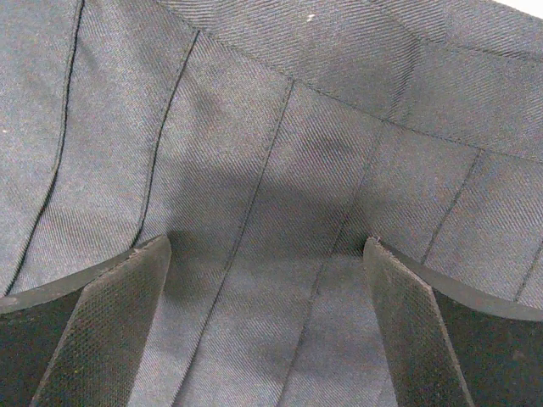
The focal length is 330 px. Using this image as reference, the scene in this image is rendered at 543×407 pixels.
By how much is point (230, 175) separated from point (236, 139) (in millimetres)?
16

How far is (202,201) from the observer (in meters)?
0.149

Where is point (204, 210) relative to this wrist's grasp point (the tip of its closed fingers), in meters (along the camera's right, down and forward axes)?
(-0.028, -0.015, 0.001)

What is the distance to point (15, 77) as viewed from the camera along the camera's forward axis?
13.8 cm

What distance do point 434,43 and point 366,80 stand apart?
0.028m

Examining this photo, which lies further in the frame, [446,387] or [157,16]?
[157,16]

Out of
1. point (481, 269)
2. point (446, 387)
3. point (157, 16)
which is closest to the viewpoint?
point (446, 387)

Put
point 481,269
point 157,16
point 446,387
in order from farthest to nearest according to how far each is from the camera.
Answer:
point 481,269, point 157,16, point 446,387

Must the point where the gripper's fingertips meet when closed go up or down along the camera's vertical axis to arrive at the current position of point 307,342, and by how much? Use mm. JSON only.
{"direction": "down", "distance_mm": 52}

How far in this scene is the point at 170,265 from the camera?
159 millimetres

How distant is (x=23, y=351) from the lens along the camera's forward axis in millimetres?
65

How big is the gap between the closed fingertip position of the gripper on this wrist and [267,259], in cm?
1.0

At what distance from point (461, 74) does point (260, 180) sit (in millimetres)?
90

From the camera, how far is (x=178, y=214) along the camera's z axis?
5.97 inches

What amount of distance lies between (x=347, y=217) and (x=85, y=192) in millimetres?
119

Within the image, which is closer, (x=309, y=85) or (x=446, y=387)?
(x=446, y=387)

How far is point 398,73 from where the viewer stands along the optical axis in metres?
0.129

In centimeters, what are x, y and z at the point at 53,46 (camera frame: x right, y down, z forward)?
(-9.1, -6.3, 13.4)

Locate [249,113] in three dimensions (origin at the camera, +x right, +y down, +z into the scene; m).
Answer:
(-0.012, -0.036, 0.137)

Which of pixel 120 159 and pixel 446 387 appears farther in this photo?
pixel 120 159

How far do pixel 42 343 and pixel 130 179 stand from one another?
8.9cm

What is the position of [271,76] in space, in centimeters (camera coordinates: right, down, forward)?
(-0.3, -5.0, 13.3)

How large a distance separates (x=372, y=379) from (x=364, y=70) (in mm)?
150

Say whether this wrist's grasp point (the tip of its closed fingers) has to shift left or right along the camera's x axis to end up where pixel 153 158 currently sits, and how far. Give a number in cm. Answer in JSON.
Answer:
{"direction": "left", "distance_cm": 4.9}

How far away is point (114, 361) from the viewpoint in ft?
0.331

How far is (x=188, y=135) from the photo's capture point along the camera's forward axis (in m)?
0.141

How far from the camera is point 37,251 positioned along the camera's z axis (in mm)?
161
